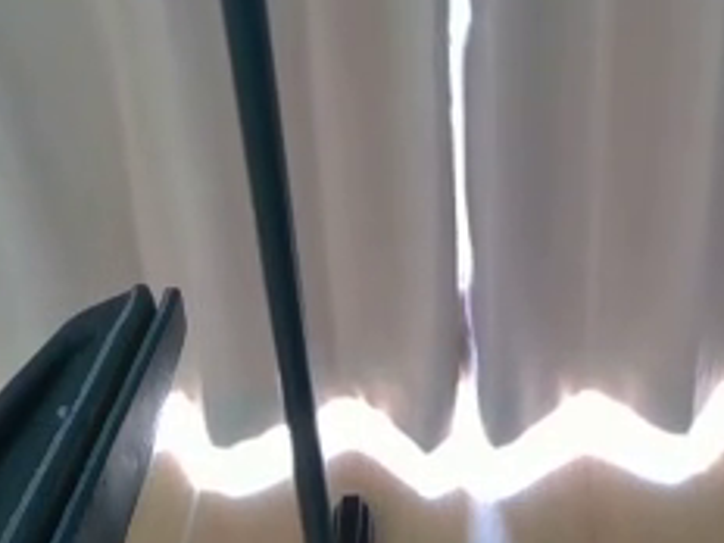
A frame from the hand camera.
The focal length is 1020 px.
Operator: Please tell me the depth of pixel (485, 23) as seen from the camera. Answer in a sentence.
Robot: It's 31.9 inches away.
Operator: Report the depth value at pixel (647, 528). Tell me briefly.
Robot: 36.8 inches or so.
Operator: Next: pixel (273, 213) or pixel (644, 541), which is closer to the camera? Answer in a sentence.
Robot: I'd say pixel (273, 213).
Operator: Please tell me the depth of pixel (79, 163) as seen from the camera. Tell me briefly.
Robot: Looks like 36.6 inches.
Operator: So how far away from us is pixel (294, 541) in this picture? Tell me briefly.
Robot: Roughly 37.5 inches.
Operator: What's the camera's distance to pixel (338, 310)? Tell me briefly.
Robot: 39.4 inches from the camera.
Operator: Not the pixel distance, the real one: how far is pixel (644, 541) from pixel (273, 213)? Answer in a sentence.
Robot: The distance is about 21.3 inches.
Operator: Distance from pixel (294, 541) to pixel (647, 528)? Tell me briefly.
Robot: Roughly 13.3 inches in a straight line.
